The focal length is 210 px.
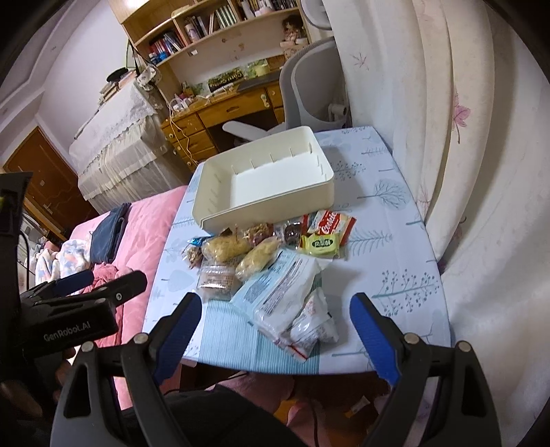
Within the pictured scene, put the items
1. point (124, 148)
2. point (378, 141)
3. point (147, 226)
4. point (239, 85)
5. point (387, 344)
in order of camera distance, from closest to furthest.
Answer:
point (387, 344) → point (378, 141) → point (147, 226) → point (239, 85) → point (124, 148)

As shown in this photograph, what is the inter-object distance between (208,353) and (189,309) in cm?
31.5

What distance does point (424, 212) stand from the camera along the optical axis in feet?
1.118

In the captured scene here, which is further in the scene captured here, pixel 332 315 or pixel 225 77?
pixel 225 77

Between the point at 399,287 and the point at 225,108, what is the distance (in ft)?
4.350

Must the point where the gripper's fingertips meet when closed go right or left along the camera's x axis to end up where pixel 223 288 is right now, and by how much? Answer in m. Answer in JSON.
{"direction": "left", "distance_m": 0.098}

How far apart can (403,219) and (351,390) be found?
775 mm

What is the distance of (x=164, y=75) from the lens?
113.1 centimetres

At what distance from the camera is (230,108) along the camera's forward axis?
3.679 feet

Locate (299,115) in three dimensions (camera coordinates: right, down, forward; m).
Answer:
(0.077, -0.404, 0.613)

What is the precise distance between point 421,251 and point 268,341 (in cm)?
32.3

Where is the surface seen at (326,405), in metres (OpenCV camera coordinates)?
(0.217, 0.737, 0.684)

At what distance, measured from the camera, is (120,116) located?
1138 mm

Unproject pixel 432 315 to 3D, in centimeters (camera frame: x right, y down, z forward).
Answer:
(26.1, 13.2, 26.3)

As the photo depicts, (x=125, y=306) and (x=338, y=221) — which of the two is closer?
(x=338, y=221)

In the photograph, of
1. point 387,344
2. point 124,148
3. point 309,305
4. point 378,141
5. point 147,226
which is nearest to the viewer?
point 387,344

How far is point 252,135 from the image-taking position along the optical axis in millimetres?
690

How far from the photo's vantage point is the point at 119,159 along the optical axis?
1324 millimetres

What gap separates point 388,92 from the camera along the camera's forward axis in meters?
0.397

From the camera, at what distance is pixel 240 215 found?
0.422 metres

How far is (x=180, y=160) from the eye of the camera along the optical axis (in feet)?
5.064

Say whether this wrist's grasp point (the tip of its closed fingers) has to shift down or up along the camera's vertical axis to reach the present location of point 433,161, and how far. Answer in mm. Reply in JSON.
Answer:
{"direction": "up", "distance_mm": 155}

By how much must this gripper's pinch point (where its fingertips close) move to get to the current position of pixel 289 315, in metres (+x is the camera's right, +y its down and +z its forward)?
(0.018, 0.074, 0.152)

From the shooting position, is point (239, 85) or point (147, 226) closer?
point (147, 226)

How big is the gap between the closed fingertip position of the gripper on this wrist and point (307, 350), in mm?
216

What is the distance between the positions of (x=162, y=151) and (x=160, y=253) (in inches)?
41.98

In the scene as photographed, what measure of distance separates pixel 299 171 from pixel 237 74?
4.058 ft
